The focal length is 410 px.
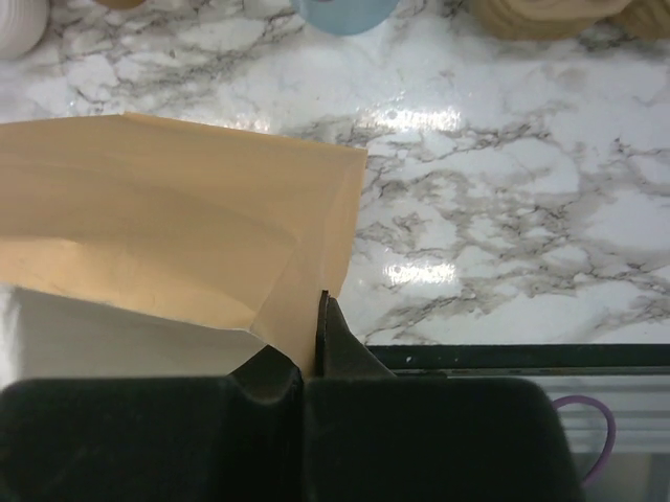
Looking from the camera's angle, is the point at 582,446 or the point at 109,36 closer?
the point at 109,36

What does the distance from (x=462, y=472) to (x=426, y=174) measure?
0.370 meters

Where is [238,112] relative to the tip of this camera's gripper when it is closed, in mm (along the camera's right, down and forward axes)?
(-84, -147, 221)

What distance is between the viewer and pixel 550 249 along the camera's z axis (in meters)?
0.394

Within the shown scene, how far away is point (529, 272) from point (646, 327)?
0.138 metres

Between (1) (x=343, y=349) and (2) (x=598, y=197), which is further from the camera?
(2) (x=598, y=197)

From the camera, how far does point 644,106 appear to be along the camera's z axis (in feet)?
1.205

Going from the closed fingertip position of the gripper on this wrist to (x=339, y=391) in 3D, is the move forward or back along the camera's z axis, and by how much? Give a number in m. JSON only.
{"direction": "back", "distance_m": 0.115}

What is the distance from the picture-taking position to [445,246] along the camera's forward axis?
0.394 meters

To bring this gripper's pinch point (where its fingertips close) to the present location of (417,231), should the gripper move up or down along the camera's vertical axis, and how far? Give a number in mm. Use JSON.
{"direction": "up", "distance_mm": 40}

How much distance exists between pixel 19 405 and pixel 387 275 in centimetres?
37.5

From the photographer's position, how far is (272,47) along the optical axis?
14.12 inches

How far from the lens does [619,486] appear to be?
1.461 feet

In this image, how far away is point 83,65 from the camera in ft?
1.187

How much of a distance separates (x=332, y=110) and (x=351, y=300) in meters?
0.180

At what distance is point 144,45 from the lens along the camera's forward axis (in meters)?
0.358

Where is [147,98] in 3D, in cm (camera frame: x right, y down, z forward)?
(-17.2, -13.9, 36.8)

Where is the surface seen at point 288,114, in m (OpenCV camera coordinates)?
(-0.045, -0.125, 0.370)

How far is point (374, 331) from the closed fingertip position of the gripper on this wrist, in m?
0.272

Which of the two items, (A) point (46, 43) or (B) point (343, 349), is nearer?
(B) point (343, 349)

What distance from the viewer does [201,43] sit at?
358 millimetres

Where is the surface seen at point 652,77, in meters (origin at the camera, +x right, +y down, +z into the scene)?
(0.281, -0.157, 0.362)

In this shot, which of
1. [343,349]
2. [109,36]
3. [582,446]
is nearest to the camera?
[343,349]

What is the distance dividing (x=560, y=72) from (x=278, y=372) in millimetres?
396

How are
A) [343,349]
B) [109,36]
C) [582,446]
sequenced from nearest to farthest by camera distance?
1. [343,349]
2. [109,36]
3. [582,446]

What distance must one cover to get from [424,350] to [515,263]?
125 mm

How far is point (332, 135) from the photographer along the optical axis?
0.374 m
